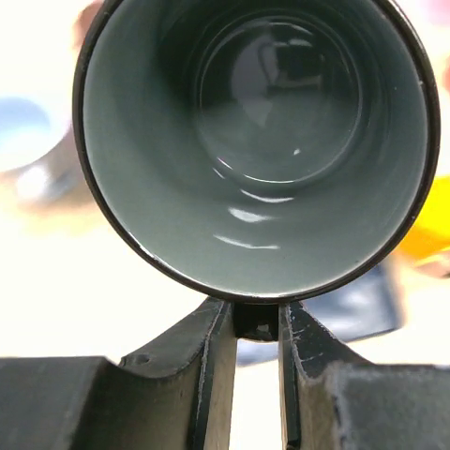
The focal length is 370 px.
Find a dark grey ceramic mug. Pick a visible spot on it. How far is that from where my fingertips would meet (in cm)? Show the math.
Where the fingertips would meet: pixel (258, 288), depth: about 14.8 cm
Dark grey ceramic mug: pixel (254, 142), depth: about 13.7 cm
Ahead = object depth - fingertip depth = 13.7 - 14.8 = -1.1 cm
Right of the fingertips: about -0.1 cm
Down from the fingertips: about -5.7 cm
Straight-line distance = sqrt(ahead^2 + right^2 + down^2) = sqrt((-1.1)^2 + (-0.1)^2 + (-5.7)^2) = 5.8 cm
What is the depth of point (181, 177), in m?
0.124
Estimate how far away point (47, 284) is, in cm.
36.0
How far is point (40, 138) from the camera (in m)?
0.338
